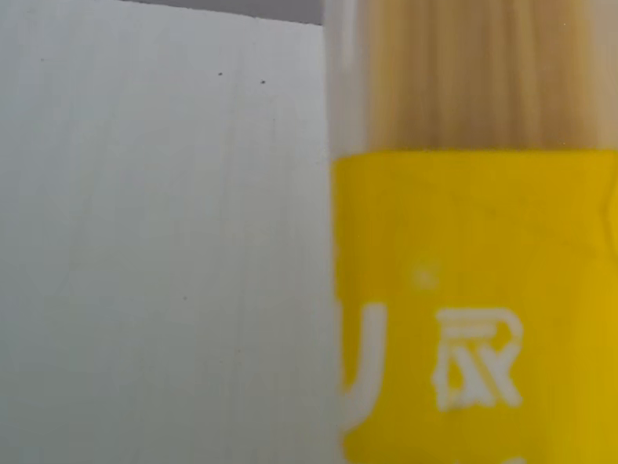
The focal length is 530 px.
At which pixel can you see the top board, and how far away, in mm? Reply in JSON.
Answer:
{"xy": [1, 238], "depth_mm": 192}

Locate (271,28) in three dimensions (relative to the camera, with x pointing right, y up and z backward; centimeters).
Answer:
(-1.6, 8.4, -24.0)

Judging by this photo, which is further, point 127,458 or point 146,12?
point 146,12

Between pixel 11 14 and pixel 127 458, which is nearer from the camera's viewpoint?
pixel 127 458

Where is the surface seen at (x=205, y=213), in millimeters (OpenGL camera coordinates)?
(-31, 7, -198)

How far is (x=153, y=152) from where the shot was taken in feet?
0.68

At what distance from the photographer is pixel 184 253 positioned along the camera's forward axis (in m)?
0.19

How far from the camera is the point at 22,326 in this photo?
0.594 ft

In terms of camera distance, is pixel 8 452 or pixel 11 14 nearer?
pixel 8 452

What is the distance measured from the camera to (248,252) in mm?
192

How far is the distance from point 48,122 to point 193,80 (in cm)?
4.6

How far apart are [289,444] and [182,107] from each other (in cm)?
11.7

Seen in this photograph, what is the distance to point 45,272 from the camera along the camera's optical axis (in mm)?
188

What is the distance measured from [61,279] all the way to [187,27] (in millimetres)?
103

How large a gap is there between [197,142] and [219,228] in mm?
34

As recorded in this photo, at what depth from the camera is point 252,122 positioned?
0.22 meters

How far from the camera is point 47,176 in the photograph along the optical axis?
7.93 inches

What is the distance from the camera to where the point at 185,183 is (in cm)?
20.2
